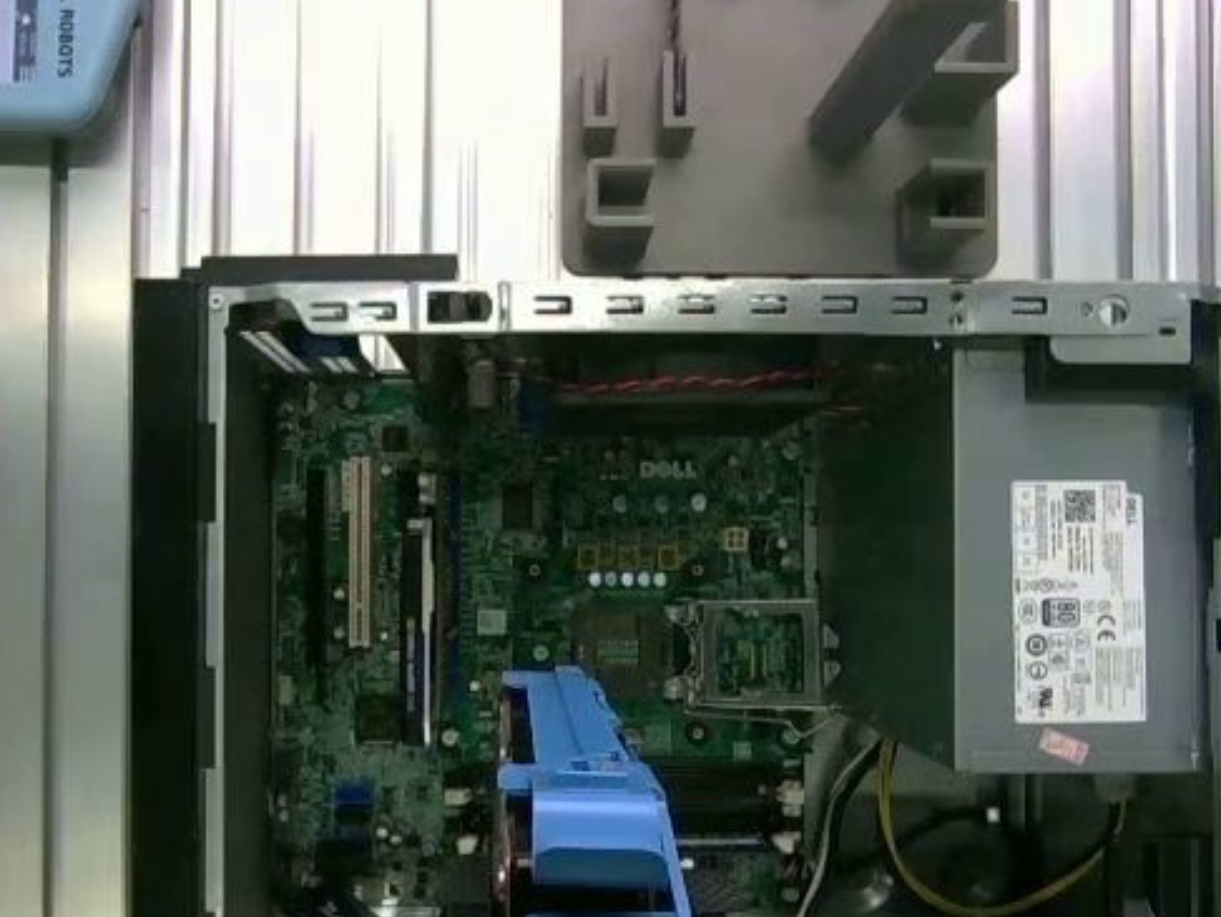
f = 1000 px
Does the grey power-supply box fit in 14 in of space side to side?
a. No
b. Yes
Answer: b
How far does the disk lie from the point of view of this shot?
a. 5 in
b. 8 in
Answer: a
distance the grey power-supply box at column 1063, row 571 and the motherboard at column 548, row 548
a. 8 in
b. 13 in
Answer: a
